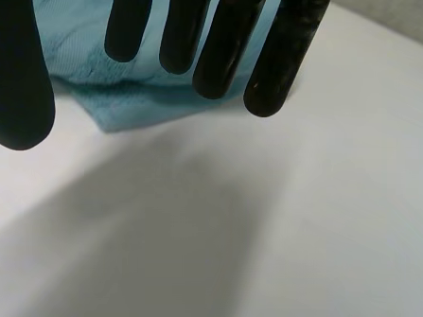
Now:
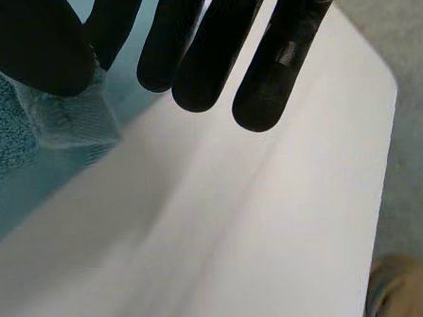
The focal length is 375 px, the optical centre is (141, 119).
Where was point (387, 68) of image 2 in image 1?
out of view
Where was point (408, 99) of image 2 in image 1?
out of view
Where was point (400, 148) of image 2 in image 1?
out of view
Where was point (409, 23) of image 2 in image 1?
out of view
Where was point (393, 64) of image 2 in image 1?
out of view
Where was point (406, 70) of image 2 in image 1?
out of view
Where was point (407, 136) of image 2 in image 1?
out of view
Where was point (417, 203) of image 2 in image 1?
out of view
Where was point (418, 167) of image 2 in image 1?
out of view
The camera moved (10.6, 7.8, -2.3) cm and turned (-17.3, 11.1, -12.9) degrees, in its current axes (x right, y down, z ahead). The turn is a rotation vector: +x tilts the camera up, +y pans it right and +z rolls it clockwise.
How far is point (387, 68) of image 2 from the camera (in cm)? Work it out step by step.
Same point in image 1: out of view, so can't triangulate
Depth by eye ~ 58.2 cm
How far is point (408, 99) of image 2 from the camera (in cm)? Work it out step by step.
Same point in image 1: out of view, so can't triangulate
Depth by eye ~ 60.9 cm
